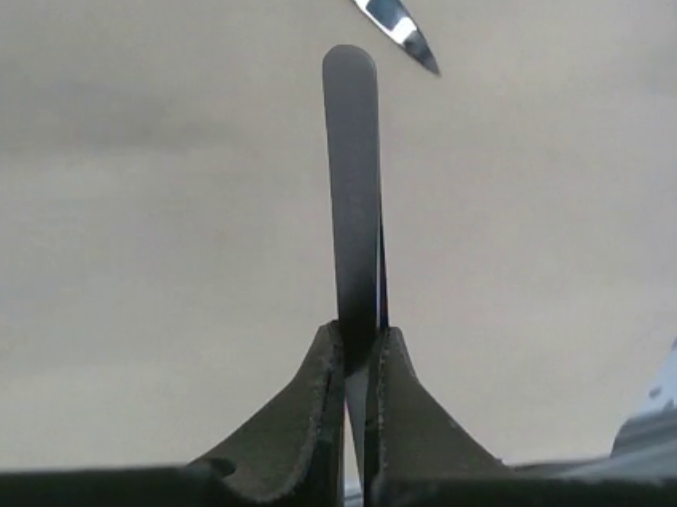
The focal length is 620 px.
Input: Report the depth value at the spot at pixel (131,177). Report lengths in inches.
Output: 7.9
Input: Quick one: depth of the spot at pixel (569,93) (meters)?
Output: 0.233
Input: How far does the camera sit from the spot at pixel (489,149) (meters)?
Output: 0.236
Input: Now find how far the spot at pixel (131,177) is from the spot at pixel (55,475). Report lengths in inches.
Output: 6.9
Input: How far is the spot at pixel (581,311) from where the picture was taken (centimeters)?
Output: 30.7
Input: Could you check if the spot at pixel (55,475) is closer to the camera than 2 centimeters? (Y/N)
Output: N
